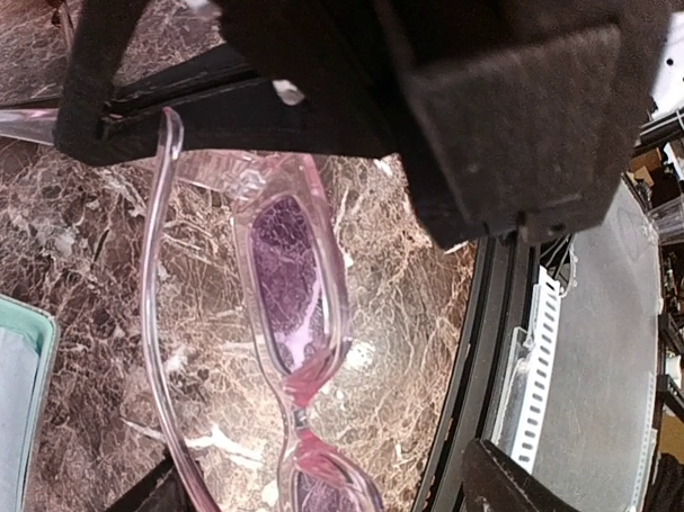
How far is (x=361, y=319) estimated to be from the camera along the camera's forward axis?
22.6cm

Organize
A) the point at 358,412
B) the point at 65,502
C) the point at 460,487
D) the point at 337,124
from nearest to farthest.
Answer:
the point at 337,124
the point at 65,502
the point at 358,412
the point at 460,487

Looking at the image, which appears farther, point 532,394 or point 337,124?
point 532,394

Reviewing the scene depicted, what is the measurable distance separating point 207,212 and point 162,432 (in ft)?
0.376

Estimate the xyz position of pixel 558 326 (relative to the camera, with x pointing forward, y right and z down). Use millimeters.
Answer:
(329, 209, 67)

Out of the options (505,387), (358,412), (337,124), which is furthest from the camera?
(505,387)

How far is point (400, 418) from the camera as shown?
8.74 inches

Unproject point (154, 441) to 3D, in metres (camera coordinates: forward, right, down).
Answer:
(0.153, -0.087, 0.088)

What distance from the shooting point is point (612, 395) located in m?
0.370

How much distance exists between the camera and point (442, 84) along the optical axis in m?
0.024

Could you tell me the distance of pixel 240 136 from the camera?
0.074m

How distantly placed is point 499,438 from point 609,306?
0.272 metres

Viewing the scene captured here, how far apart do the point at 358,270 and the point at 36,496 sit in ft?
0.713

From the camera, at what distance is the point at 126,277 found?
0.166 meters

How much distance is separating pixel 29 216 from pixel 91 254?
0.040 meters

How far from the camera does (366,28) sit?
0.046 m

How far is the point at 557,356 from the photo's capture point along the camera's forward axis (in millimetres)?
318

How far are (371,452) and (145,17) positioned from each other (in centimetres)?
31.2

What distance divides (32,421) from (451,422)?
0.244 meters

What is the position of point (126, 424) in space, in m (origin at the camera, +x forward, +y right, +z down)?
(0.148, -0.099, 0.078)

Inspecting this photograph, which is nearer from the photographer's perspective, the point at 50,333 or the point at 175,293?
the point at 50,333

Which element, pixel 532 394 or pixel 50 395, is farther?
pixel 532 394

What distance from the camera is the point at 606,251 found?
0.435m
